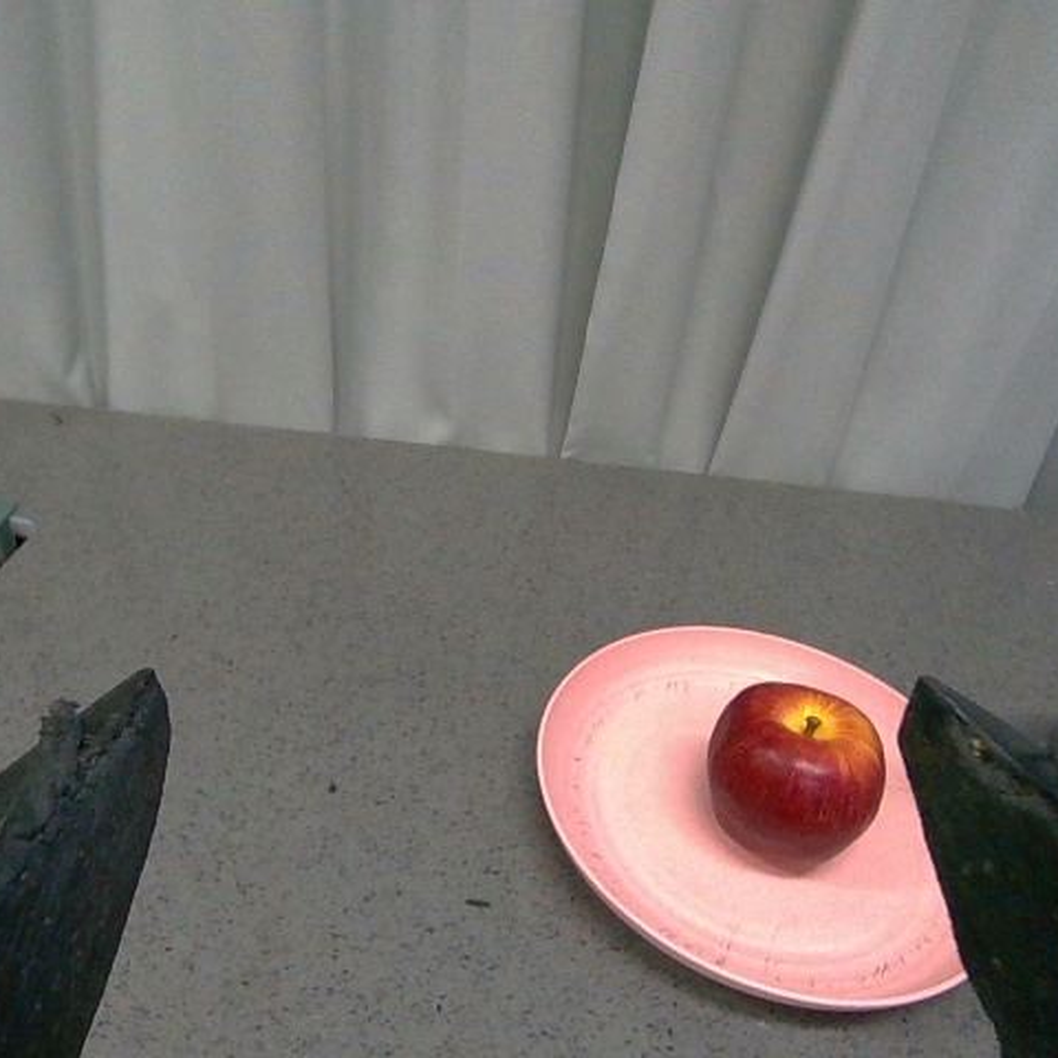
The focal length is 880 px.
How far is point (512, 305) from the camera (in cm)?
69.5
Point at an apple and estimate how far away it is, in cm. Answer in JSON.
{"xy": [796, 772], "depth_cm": 38.0}
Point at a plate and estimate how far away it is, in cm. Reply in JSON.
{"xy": [851, 935], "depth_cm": 38.9}
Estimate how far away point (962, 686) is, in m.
0.543
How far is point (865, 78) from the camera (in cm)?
57.2
